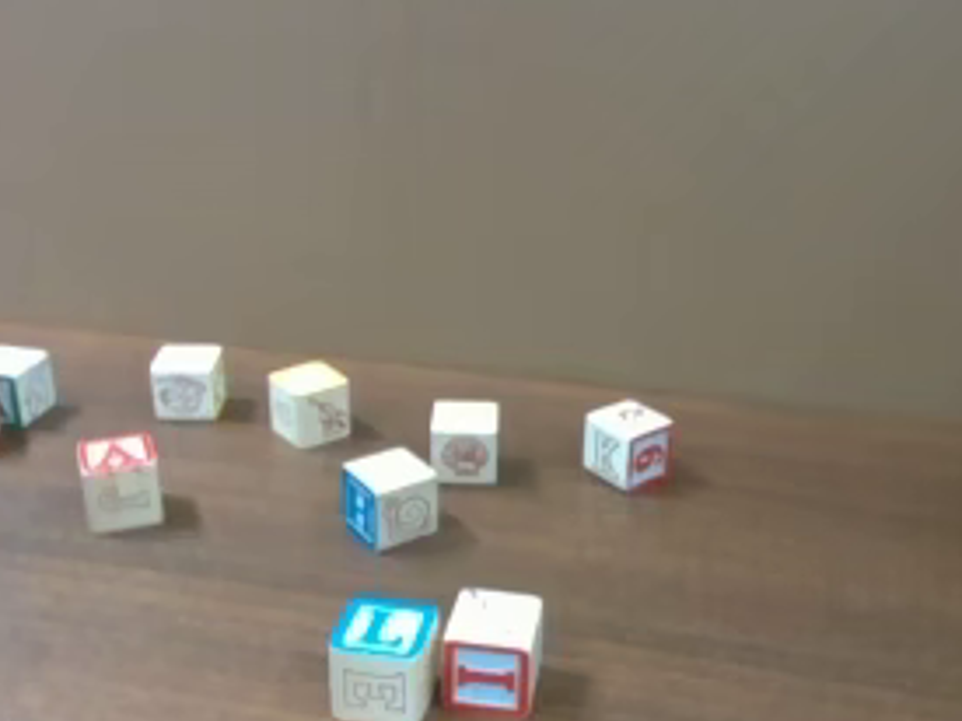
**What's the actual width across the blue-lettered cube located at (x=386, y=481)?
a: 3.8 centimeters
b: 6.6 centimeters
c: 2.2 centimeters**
a

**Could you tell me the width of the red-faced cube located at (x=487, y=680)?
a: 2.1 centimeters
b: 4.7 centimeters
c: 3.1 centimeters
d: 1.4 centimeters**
c

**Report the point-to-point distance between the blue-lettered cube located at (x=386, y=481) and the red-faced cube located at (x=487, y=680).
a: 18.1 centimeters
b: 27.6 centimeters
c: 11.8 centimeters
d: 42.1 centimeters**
c

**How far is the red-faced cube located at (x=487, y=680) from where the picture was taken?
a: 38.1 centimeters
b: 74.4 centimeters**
a

